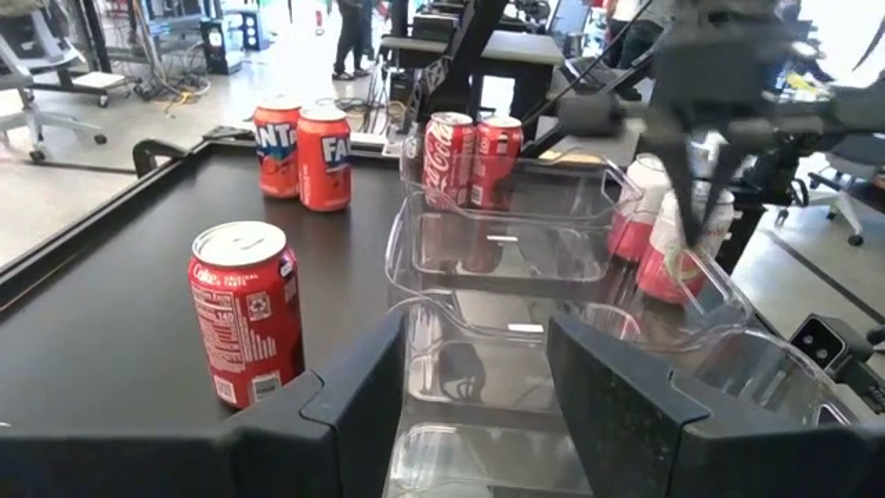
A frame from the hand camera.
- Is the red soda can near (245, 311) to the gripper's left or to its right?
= left
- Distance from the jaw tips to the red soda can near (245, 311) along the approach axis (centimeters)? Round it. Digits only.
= 15
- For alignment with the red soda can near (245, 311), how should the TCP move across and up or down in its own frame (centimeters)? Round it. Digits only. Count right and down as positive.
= -13, 7
